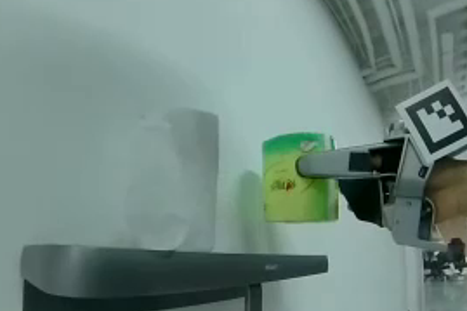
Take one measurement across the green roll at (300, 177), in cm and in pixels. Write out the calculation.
True size ≈ 10.3 cm
Opposite edges: (300, 132), (300, 223)
Apparent size = 223 − 132 = 91 px
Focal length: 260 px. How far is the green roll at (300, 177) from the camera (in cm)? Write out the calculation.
Depth = focal length × true size ÷ apparent size = 260 × 10.3 ÷ 91 = 29.4 cm
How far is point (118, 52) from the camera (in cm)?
23.4
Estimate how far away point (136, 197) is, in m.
0.23
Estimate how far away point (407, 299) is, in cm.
205.1
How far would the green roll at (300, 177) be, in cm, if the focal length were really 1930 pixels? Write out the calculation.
Depth = focal length × true size ÷ apparent size = 1930 × 10.3 ÷ 91 = 218.5 cm
